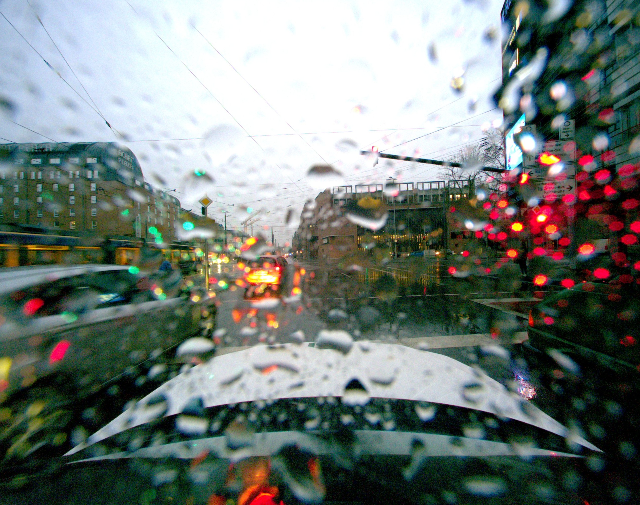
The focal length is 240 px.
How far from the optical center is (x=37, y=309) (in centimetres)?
220

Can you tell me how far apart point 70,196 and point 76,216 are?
4.49 metres

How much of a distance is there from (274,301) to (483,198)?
12.5m

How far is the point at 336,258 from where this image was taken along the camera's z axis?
66.8 metres

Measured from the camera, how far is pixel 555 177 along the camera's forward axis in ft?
38.7

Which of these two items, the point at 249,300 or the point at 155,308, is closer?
the point at 155,308

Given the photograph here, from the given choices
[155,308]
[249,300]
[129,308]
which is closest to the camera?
[129,308]

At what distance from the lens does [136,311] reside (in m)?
2.78

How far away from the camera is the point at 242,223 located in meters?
11.2

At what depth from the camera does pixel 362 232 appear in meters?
66.1

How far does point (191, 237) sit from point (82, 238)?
8369 millimetres

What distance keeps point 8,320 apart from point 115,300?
745mm

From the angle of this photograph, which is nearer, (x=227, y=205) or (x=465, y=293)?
(x=465, y=293)

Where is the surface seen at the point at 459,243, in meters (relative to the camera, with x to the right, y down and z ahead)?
(36.18, -1.89, 64.27)

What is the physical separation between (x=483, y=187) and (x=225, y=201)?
13.6 m

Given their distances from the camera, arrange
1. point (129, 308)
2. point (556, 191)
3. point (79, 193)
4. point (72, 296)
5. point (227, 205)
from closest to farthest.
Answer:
point (72, 296) < point (129, 308) < point (227, 205) < point (556, 191) < point (79, 193)

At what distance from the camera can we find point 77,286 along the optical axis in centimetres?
251

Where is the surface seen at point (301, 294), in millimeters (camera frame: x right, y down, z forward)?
(-889, 1621, 9080)

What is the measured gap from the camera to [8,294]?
1840mm

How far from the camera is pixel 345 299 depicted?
785cm

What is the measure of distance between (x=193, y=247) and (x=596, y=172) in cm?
1884

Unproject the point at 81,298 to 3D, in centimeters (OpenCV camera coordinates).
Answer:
(-243, 47, 239)

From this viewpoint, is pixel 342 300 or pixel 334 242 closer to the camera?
pixel 342 300
